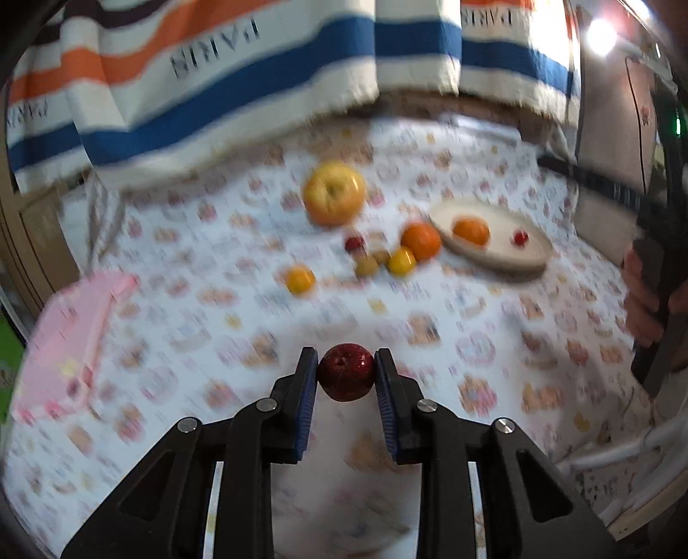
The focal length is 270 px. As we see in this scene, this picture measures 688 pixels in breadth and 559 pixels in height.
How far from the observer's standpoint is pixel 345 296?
254 millimetres

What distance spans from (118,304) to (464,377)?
1.304 feet

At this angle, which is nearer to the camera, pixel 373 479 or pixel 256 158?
pixel 373 479

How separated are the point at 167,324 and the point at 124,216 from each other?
25.5 cm

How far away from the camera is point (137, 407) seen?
14.9 cm

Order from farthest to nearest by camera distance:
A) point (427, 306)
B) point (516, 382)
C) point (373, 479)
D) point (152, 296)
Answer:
point (152, 296) > point (427, 306) > point (516, 382) > point (373, 479)

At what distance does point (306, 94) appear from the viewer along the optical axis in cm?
25.0

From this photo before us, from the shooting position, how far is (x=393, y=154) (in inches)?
14.31

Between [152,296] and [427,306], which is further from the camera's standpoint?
[152,296]

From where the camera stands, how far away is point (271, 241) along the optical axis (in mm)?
345

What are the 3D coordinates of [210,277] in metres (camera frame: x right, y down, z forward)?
(-0.156, -0.011, 0.284)

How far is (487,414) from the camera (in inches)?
5.90

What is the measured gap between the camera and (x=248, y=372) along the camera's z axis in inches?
7.33

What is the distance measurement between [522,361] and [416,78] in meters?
0.354

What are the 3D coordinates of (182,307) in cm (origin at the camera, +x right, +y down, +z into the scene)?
(-17.0, 2.1, 24.4)

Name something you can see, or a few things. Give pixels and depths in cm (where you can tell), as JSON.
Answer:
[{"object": "small dark red fruit", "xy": [345, 377], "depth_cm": 10.9}, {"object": "cream plate", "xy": [499, 254]}, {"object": "red cherry tomato", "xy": [520, 237], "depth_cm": 31.6}, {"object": "yellow apple", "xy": [334, 191], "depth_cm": 32.6}]

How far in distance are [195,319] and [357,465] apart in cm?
19.7

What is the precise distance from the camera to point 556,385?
15.6cm
